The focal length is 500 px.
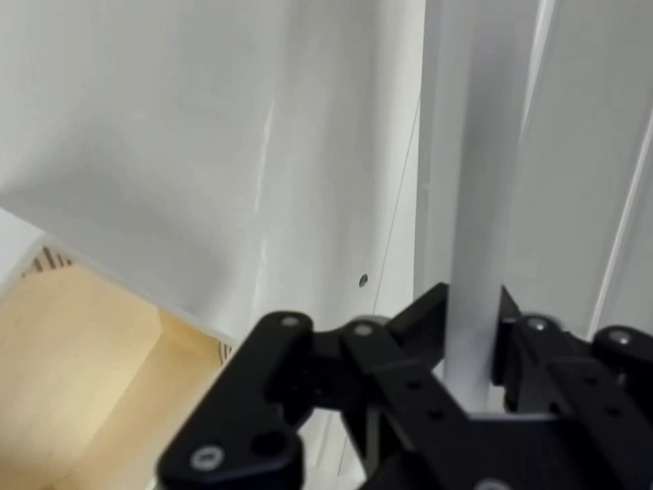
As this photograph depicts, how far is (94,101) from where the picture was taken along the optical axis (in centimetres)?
26.4

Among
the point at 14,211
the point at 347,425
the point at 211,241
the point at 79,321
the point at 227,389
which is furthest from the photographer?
the point at 211,241

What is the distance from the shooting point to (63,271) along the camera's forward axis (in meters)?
0.275

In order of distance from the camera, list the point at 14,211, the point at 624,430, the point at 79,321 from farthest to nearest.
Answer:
1. the point at 79,321
2. the point at 14,211
3. the point at 624,430

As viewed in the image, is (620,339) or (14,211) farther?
(14,211)

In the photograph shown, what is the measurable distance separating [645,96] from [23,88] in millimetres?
409

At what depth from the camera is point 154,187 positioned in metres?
0.302

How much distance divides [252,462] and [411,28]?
441 mm

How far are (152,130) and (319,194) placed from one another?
6.17 inches

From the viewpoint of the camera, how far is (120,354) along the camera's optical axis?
0.314m

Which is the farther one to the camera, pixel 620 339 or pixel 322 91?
pixel 322 91

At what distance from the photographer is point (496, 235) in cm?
12.5

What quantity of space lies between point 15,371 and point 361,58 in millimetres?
321

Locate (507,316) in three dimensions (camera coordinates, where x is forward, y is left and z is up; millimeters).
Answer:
(133, -50, -20)

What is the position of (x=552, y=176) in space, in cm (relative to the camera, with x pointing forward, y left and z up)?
(41.8, -19.6, 5.9)

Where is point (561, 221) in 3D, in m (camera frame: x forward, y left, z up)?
(0.414, -0.202, 0.020)

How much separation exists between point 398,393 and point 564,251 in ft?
1.226

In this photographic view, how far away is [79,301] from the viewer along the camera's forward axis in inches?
11.24

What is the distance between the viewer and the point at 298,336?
12.2cm

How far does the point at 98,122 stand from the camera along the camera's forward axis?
0.882ft

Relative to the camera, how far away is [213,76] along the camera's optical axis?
0.311 meters

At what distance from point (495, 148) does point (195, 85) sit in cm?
23.1
